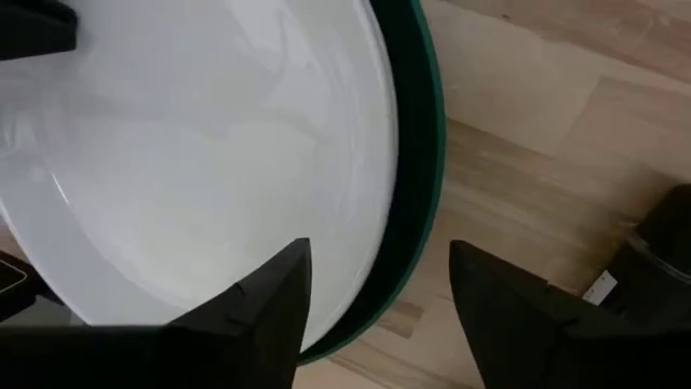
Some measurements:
To face the white plate at [194, 141] head-on, the hand should translate 101 mm left and 14 mm up.
Looking down the gripper's axis, the fingertips are behind the white plate at [194, 141] by 105 mm.
